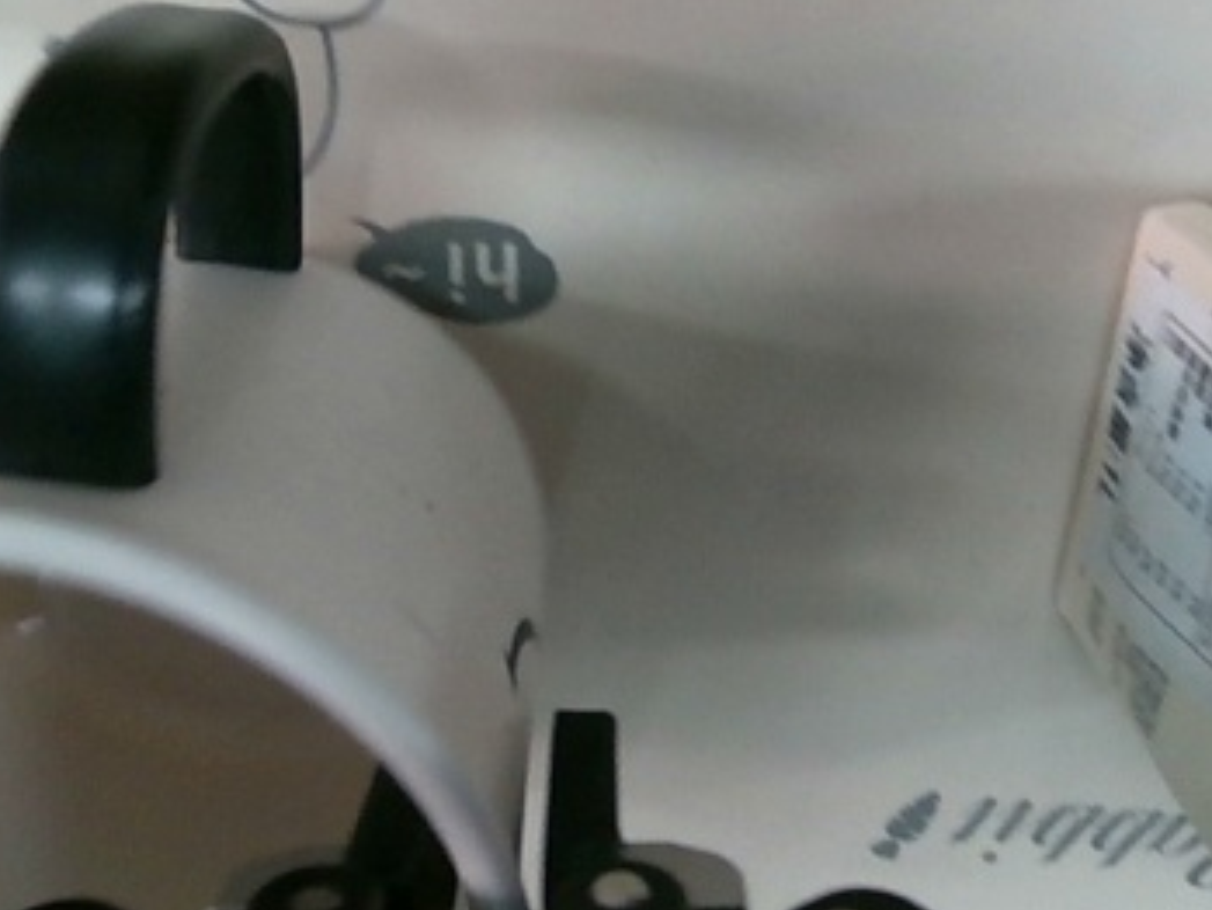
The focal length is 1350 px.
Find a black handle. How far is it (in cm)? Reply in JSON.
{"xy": [158, 123], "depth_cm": 10.6}
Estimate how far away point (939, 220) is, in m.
0.19
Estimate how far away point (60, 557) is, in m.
0.11
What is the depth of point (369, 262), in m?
0.19
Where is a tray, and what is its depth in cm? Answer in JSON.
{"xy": [762, 60], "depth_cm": 18.2}
